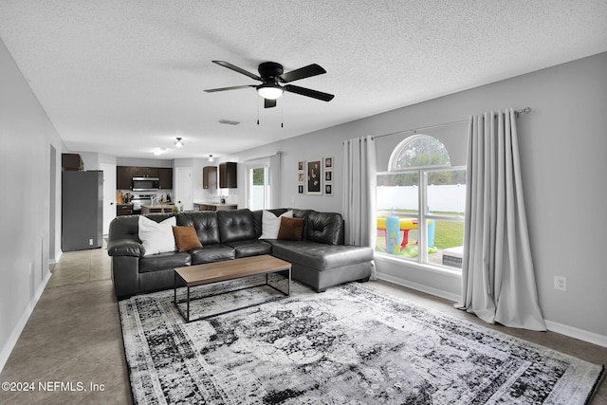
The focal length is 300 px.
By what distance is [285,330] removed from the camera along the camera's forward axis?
2.79 m

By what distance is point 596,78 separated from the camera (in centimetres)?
259

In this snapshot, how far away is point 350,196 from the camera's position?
16.1 feet

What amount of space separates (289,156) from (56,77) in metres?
4.18

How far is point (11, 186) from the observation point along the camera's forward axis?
8.50 feet

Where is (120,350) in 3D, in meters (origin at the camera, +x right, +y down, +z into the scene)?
(-1.49, 1.20, 2.45)

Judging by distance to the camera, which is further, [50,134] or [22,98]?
[50,134]

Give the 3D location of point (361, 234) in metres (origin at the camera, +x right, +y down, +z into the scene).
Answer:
(0.91, 0.50, 4.70)

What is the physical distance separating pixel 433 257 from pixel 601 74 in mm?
2485

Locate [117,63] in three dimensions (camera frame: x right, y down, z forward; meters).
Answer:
(-1.71, -1.28, 2.75)

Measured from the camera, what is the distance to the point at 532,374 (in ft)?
7.00

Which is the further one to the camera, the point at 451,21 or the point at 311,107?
the point at 311,107

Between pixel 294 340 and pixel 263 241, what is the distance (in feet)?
8.43

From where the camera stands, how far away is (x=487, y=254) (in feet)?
10.4

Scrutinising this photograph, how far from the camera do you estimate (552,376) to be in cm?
212

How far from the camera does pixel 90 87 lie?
3389mm

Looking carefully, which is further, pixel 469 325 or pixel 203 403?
pixel 469 325

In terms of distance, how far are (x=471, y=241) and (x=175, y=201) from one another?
9.46 m

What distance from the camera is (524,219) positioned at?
295 centimetres

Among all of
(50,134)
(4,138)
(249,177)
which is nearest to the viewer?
(4,138)

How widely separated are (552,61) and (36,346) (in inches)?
202

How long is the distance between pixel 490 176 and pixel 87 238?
24.5 feet

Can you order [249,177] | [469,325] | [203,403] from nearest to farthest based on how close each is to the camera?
[203,403] < [469,325] < [249,177]
